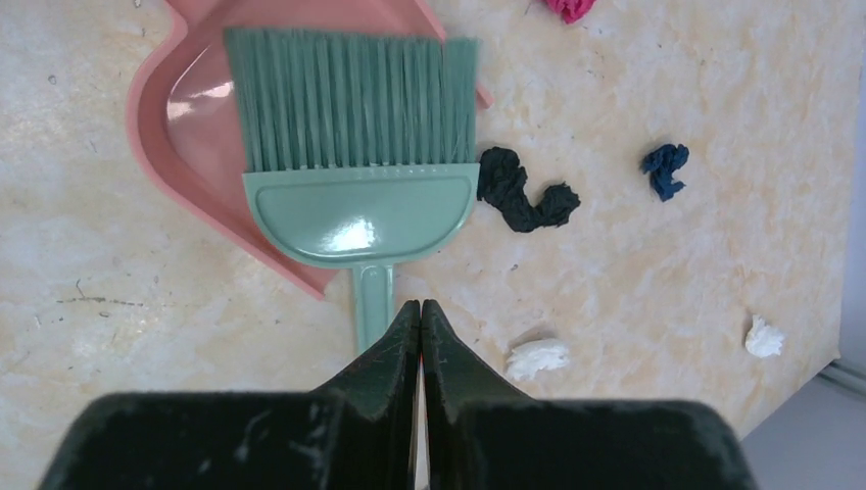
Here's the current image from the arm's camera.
[request] With pixel rows counted downward from the top edge, which has the smaller row number, the brush handle @ (371, 276) or the pink dustpan @ (182, 111)?
[reply] the pink dustpan
[request] Counting pixel columns from the left edge, does the pink dustpan @ (182, 111) come after the middle column?
[reply] no
[request] To slide the pink dustpan @ (182, 111) away from the brush handle @ (371, 276), which way should I push it, left or right, from the camera's view?
[reply] left
